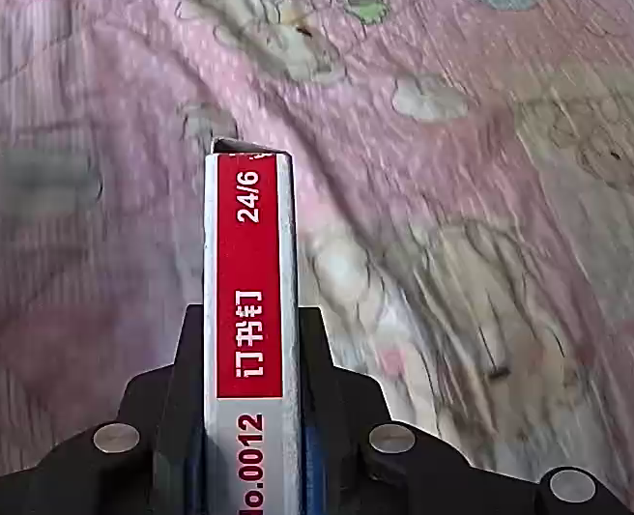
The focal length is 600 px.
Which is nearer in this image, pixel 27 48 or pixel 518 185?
pixel 27 48

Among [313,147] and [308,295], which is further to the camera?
[313,147]

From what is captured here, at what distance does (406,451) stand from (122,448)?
40 millimetres

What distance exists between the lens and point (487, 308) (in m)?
0.312

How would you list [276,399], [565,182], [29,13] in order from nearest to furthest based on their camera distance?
[276,399] < [29,13] < [565,182]

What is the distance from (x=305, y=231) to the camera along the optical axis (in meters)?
0.301

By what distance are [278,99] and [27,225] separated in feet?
0.525

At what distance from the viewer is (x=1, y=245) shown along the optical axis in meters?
0.252

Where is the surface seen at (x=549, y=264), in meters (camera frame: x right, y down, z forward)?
(0.140, 0.007, 0.338)

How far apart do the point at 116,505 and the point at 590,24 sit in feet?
1.812

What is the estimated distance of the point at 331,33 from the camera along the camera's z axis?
0.378m

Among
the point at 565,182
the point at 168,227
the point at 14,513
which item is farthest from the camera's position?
the point at 565,182

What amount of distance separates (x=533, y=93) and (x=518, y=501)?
1.277 ft

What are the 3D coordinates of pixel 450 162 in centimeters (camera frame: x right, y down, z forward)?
(8.2, -5.6, 35.3)

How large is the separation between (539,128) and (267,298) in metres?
0.354

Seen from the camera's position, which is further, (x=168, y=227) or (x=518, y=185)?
(x=518, y=185)

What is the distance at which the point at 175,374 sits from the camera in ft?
0.307

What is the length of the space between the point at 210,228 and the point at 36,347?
0.605ft

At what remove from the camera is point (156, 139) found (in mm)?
303

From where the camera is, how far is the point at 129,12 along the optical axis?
0.338 metres

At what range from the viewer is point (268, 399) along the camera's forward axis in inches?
3.49

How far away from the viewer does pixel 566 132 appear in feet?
1.308

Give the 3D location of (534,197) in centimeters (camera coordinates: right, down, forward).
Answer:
(13.9, -3.4, 35.9)
